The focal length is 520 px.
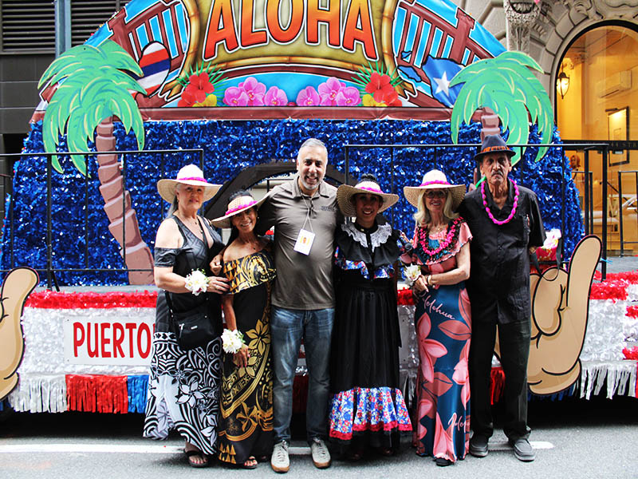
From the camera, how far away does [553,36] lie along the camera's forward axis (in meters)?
8.57

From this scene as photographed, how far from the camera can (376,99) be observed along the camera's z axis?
5.38 m

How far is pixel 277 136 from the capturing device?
552cm

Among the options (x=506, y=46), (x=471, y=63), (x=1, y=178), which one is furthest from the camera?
(x=1, y=178)

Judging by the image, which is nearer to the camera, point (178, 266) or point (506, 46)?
point (178, 266)

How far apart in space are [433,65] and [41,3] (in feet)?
29.9

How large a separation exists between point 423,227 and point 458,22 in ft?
9.31

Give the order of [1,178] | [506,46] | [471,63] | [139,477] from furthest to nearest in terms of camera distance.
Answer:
1. [1,178]
2. [506,46]
3. [471,63]
4. [139,477]

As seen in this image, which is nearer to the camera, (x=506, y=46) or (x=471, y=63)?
(x=471, y=63)

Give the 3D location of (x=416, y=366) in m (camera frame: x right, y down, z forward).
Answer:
(0.71, 0.92, 3.82)

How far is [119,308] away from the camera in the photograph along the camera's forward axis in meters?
3.82

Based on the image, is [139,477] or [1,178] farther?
[1,178]

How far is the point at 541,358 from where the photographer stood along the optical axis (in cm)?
382

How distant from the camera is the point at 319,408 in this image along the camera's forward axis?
332cm

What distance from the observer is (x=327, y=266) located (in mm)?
3289

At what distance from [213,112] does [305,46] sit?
1156mm

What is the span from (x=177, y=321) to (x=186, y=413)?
0.58 metres

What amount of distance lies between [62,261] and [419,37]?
14.2ft

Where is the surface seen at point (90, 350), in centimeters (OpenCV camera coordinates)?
(-167, 81, 383)

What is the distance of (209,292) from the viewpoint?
3.29 m

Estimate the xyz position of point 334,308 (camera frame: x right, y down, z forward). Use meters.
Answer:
(0.10, 0.44, 3.33)

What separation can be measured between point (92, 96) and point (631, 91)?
887 centimetres

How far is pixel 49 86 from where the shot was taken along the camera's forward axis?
5254 millimetres
